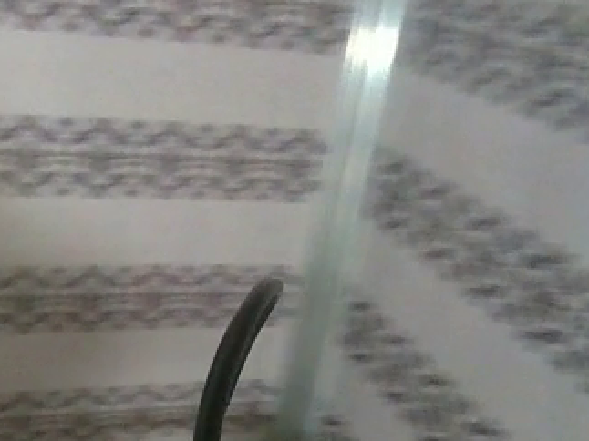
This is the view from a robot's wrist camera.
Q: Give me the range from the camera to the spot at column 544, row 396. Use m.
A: I'd say 0.471 m.
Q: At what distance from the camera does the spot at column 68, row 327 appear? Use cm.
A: 63.6 cm from the camera.
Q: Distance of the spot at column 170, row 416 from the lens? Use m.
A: 0.721 m or so.
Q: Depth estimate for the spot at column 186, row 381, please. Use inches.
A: Roughly 28.0 in from the viewpoint.
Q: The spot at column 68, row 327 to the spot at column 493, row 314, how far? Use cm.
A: Around 36.5 cm, point to point.
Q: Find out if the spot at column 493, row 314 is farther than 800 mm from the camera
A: no
